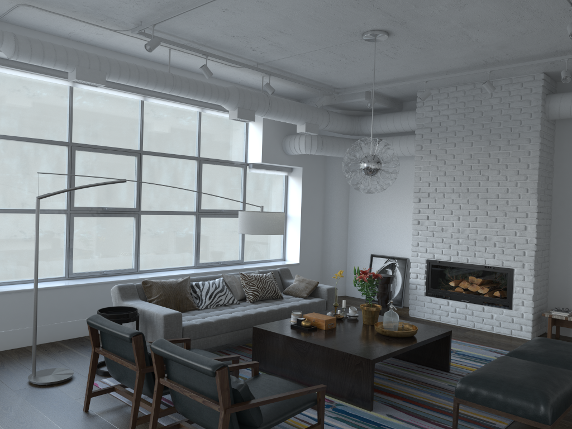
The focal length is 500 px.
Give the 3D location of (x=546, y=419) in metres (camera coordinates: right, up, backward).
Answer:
(1.51, -1.19, -2.87)

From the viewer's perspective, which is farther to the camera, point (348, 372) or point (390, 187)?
point (390, 187)

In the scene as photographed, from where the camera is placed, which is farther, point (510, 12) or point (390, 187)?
point (390, 187)

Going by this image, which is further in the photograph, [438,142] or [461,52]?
[438,142]

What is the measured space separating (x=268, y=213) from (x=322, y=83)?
3.09 metres

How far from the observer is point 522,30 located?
15.0 ft

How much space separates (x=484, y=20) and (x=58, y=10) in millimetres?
3804

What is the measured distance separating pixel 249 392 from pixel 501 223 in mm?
4607

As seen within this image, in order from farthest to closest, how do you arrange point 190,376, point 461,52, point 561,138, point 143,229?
point 143,229 > point 561,138 > point 461,52 > point 190,376

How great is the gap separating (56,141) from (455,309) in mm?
5384

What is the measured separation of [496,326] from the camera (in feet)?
20.6

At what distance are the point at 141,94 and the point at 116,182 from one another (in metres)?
2.30

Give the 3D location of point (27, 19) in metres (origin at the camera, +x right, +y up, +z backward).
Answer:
(-2.47, 1.86, -4.72)

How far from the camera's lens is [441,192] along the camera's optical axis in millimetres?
6784

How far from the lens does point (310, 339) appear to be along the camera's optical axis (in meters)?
4.19

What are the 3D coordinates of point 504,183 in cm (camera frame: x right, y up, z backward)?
(273, 39, -621)

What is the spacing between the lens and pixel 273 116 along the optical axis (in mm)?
6628

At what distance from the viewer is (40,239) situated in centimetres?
1870

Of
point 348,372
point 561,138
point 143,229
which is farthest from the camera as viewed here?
point 143,229

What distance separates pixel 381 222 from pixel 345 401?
4579 mm

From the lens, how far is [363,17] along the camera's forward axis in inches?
173

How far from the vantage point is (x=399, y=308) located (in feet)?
25.0

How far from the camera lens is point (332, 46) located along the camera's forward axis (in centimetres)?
521
